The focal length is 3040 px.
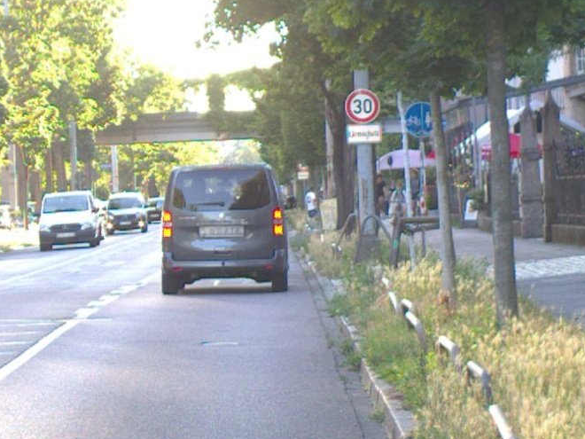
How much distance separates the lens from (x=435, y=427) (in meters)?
18.4

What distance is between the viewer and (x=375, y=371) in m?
25.6

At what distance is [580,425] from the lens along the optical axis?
45.5 feet

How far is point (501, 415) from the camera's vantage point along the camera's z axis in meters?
16.7

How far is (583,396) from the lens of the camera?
16.8m

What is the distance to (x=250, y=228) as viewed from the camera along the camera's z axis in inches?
1716

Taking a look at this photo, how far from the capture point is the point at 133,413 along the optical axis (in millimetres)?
20962
